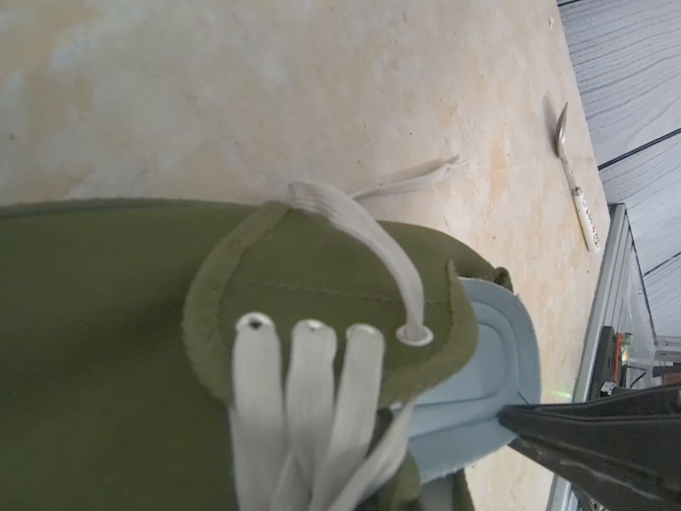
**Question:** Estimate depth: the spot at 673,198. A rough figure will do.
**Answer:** 58 centimetres.

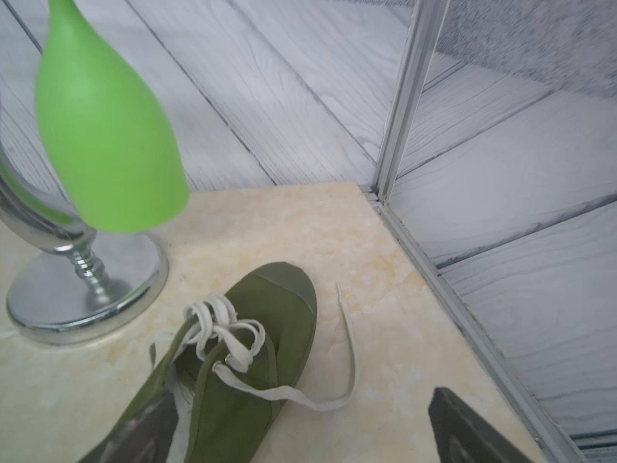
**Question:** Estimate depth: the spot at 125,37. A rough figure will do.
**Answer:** 36 centimetres.

